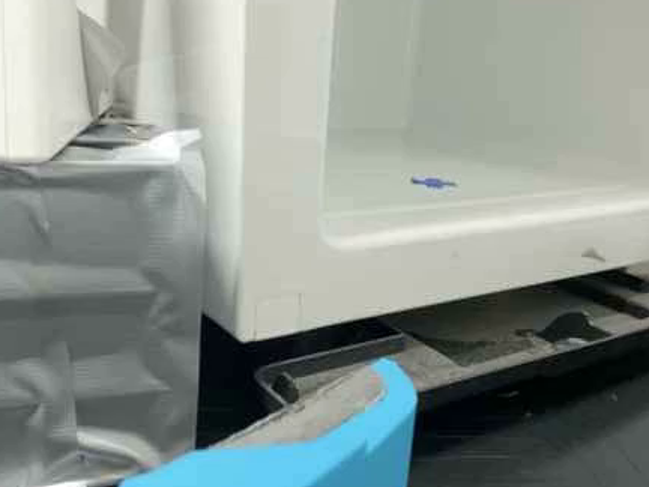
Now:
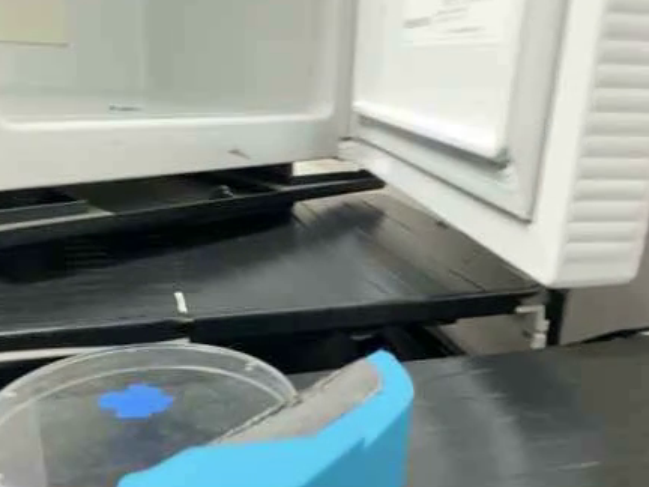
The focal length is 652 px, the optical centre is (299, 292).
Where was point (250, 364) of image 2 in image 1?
out of view
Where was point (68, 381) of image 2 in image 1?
out of view
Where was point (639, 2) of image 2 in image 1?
out of view
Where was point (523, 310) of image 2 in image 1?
out of view
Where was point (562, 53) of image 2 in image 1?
out of view
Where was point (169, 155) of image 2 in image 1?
[510, 266]
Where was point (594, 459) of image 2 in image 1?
out of view
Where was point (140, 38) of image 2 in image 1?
[405, 69]
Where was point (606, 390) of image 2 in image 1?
out of view
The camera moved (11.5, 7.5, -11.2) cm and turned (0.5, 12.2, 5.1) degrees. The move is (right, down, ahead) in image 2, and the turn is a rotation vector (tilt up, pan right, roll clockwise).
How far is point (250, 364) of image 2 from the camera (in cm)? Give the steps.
Same point in image 1: out of view, so can't triangulate
Depth by eye ≈ 22.0 cm
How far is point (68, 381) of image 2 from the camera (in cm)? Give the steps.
Same point in image 1: out of view, so can't triangulate
Depth by eye ≈ 20.8 cm
